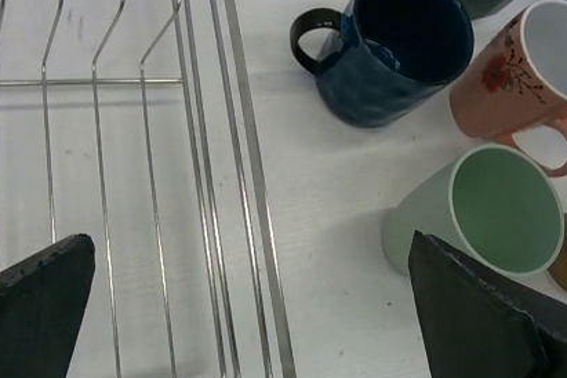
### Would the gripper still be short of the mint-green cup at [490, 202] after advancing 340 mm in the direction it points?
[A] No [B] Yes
[A] No

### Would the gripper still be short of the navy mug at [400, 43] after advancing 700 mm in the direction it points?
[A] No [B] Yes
[A] No

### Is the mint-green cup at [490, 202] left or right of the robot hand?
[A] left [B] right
[B] right

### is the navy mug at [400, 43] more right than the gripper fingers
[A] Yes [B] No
[A] Yes

